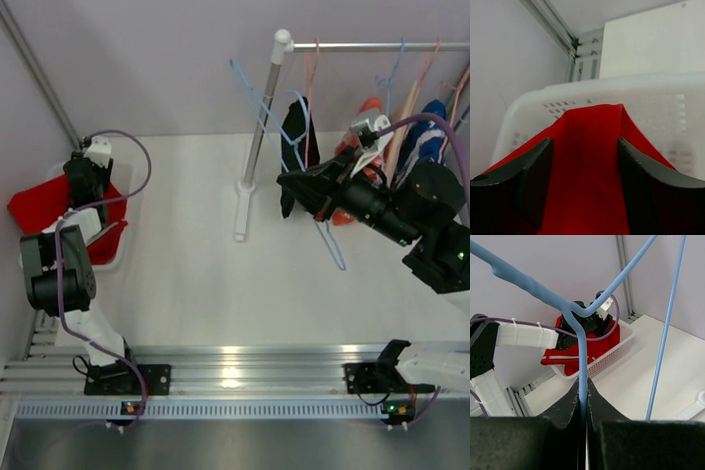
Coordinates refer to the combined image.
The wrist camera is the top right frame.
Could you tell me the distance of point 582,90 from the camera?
0.206 m

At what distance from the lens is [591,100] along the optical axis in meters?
0.210

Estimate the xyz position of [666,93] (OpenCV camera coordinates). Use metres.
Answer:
(0.070, -0.022, 0.171)

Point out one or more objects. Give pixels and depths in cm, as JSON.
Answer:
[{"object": "white perforated basket", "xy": [697, 122], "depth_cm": 18.7}, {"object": "red trousers", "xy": [586, 205], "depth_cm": 15.1}]

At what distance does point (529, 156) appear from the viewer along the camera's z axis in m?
0.104

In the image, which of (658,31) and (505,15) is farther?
(658,31)

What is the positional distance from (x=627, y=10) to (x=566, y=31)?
0.126m

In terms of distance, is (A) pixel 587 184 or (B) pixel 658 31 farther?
(B) pixel 658 31

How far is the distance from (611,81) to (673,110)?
0.220ft

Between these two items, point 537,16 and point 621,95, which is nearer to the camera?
point 621,95

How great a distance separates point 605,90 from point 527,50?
0.633 feet

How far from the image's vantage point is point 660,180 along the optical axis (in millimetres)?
68

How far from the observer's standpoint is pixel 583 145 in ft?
0.517

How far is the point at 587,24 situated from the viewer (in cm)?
37.6

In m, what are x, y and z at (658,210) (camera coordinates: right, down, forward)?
(0.025, 0.033, 0.067)

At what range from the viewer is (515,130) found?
246 mm

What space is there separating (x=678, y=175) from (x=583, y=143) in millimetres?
89

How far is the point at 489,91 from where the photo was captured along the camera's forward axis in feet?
0.839
